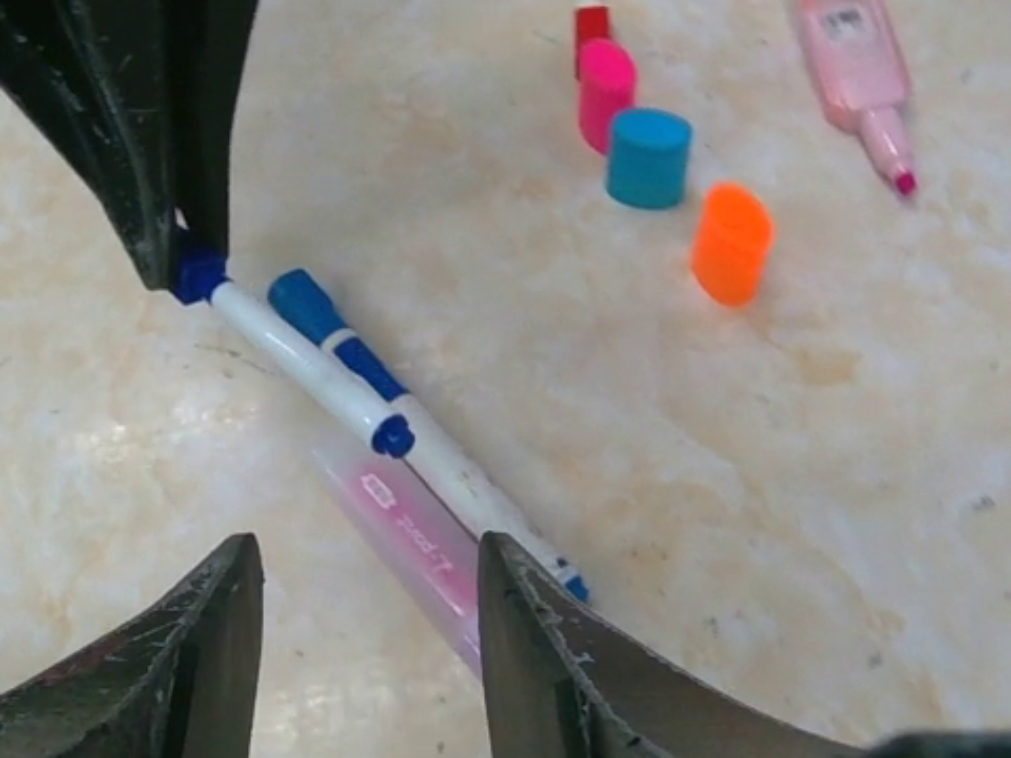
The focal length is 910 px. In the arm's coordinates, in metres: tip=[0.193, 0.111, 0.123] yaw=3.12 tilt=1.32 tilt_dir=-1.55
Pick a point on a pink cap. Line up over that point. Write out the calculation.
Pink cap: at (607, 70)
Going straight down, the gripper lands at: (437, 693)
Gap right in the picture ≈ 0.063 m
Gap up in the picture ≈ 0.191 m
Picture right, in the arm's axes = (cos(yaw), sin(yaw)) = (cos(3.12), sin(3.12)) = (-1.000, 0.022)
Picture up, in the arm's axes = (-sin(yaw), cos(yaw)) = (-0.022, -1.000)
Move = gap right × picture right + gap up × picture up = 0.063 × (-1.000, 0.022) + 0.191 × (-0.022, -1.000) = (-0.067, -0.190) m
New position = tip + move = (0.193, 0.111) + (-0.067, -0.190) = (0.126, -0.079) m
Distance to move = √((-0.067)² + (-0.190)²) = 0.201 m
Lined up already (within 0.02 m)? 0.201 ≥ 0.02, so no
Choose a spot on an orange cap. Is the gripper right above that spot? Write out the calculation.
Orange cap: at (731, 245)
Going straight down, the gripper lands at: (437, 693)
Gap right in the picture ≈ 0.092 m
Gap up in the picture ≈ 0.121 m
Picture right, in the arm's axes = (cos(yaw), sin(yaw)) = (cos(3.12), sin(3.12)) = (-1.000, 0.022)
Picture up, in the arm's axes = (-sin(yaw), cos(yaw)) = (-0.022, -1.000)
Move = gap right × picture right + gap up × picture up = 0.092 × (-1.000, 0.022) + 0.121 × (-0.022, -1.000) = (-0.095, -0.119) m
New position = tip + move = (0.193, 0.111) + (-0.095, -0.119) = (0.098, -0.008) m
Distance to move = √((-0.095)² + (-0.119)²) = 0.152 m
Lined up (within 0.02 m)? 0.152 ≥ 0.02, so no
